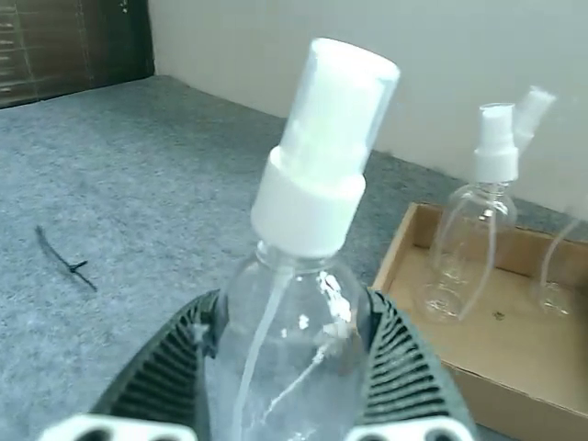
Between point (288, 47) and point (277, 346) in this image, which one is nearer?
point (277, 346)

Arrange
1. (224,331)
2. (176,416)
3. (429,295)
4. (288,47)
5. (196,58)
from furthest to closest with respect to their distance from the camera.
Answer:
(196,58) > (288,47) > (429,295) > (224,331) > (176,416)

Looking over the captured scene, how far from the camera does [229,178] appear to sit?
0.44 m

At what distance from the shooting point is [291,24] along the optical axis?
0.52 m

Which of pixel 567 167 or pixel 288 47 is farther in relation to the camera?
pixel 288 47

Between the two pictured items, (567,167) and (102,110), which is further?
(102,110)

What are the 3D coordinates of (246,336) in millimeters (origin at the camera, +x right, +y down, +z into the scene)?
(-14, 29, 104)

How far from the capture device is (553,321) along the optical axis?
29.2cm

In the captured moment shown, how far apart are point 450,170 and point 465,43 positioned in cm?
13.3

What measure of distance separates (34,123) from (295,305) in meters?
0.56

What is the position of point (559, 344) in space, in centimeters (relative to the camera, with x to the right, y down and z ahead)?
(16.9, 8.1, 27.4)

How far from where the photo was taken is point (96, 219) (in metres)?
0.36

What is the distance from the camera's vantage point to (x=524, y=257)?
322 millimetres

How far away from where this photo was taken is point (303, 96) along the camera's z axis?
8.4 centimetres

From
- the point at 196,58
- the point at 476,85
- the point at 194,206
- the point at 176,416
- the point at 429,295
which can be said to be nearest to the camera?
the point at 176,416

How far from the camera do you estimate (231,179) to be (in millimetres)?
436

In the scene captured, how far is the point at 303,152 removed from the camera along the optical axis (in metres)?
0.09

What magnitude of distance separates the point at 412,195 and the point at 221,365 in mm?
356

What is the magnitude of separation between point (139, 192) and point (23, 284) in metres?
0.14

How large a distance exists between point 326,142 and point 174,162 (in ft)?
1.34

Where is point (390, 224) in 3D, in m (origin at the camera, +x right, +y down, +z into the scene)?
(0.079, 0.003, 0.382)

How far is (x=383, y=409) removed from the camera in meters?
0.08
